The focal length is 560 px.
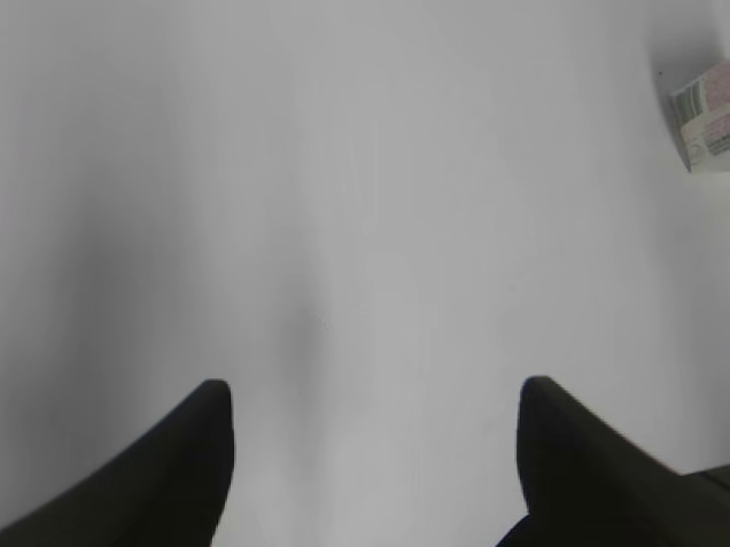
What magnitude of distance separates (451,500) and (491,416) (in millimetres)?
43

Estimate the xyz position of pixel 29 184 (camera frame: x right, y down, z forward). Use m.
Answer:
(-0.153, -0.041, 0.258)

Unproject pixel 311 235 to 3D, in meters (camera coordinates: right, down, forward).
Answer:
(-0.026, -0.019, 0.278)

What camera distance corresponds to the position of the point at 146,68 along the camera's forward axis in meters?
0.279

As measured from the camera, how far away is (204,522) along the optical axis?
10.3 centimetres

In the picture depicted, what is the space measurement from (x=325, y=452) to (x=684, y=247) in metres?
0.223

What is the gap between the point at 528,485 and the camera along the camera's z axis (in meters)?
0.116

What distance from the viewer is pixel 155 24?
0.284 m

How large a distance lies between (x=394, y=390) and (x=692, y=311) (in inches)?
6.68

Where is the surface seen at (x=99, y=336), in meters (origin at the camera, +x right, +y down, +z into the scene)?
(-0.117, 0.028, 0.251)

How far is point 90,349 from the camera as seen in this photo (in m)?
0.250

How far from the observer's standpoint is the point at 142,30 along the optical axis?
11.11 inches

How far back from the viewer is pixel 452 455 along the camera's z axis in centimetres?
26.9

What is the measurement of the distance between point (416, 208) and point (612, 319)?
11.8 centimetres

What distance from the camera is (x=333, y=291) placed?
274 mm

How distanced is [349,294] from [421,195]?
0.213ft

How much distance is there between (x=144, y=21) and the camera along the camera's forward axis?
0.283 meters

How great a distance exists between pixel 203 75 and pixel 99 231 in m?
0.093
